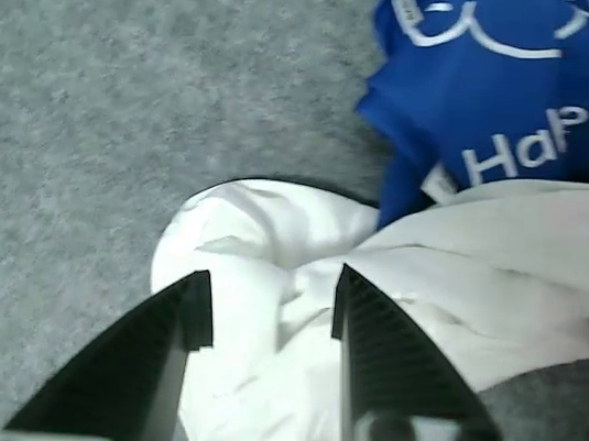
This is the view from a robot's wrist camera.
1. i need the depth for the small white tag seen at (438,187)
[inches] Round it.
about 8 inches
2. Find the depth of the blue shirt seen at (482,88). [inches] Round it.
about 7 inches
